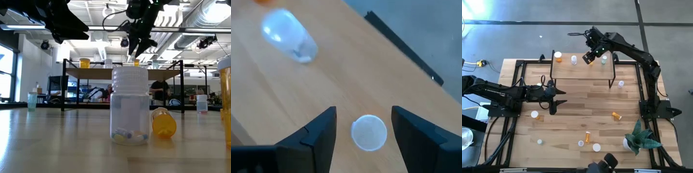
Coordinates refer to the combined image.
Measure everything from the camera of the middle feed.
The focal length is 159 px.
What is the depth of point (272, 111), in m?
0.184
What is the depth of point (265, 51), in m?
0.189
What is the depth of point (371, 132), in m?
0.172
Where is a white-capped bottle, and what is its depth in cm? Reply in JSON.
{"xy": [369, 132], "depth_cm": 17.2}
